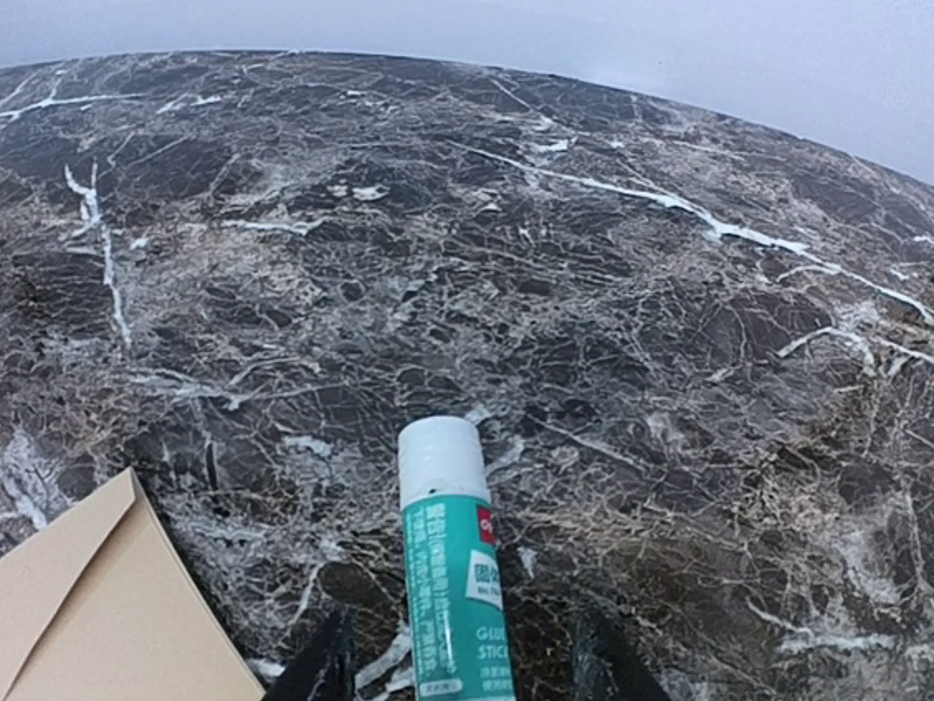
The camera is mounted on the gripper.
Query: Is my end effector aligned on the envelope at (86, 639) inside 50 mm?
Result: no
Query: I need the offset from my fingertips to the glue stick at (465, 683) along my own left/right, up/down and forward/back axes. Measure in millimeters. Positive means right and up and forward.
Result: 0, -27, 5
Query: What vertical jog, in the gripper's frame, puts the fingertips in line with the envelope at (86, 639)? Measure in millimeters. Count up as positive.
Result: -38
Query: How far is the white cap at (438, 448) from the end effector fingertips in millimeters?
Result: 61
